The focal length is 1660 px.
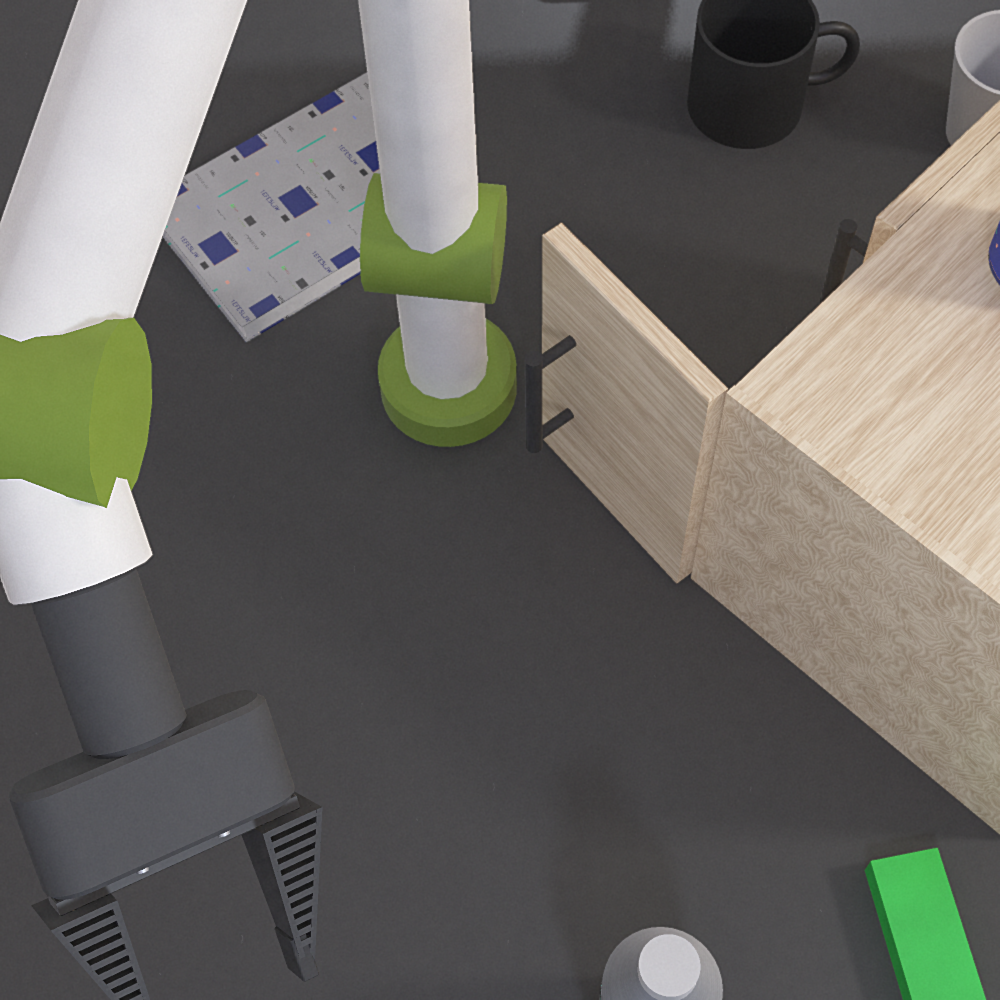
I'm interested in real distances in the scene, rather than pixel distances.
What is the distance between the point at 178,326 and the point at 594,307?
38.8 cm

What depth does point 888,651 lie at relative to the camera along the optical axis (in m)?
0.962

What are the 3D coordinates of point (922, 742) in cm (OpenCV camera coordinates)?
(25.7, 14.8, 101.2)

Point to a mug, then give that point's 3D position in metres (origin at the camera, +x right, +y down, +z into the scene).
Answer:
(754, 90), at (0.185, -0.297, 1.209)

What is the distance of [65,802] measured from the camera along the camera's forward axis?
61.9 cm

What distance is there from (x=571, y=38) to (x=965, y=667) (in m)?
0.649

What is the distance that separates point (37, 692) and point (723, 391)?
0.493m

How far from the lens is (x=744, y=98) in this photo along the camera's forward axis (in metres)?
1.218

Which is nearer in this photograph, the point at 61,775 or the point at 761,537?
the point at 61,775

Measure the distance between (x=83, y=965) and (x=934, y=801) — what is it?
23.15 inches

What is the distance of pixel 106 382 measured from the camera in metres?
0.600

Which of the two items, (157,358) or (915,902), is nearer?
(915,902)

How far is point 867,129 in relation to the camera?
50.14 inches

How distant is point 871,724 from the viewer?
1.050m

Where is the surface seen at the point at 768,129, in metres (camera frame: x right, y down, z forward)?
(0.202, -0.278, 1.250)

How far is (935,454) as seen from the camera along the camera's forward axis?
2.864 feet

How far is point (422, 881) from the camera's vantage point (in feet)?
3.330
